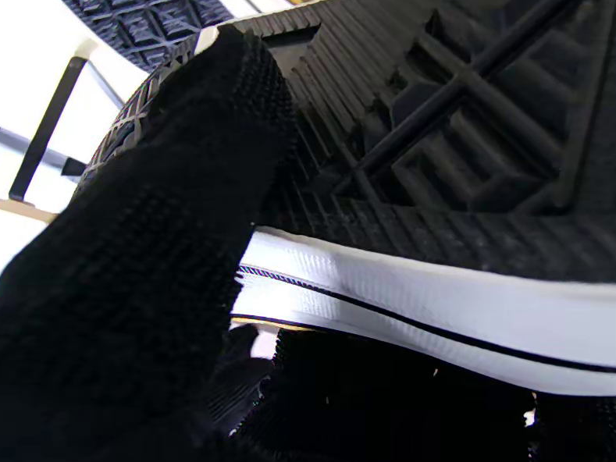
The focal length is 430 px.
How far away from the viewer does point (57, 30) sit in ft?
1.327

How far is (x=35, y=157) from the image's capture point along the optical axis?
426 millimetres

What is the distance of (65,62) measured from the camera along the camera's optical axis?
17.48 inches

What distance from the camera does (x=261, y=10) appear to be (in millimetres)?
238

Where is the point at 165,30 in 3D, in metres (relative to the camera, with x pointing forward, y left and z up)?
(0.255, 0.081, 0.115)

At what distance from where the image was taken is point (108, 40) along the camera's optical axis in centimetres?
27.1

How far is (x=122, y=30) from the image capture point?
263 mm

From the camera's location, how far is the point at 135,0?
24.5cm

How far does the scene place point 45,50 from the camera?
438mm

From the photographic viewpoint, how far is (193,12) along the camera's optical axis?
24.1 cm
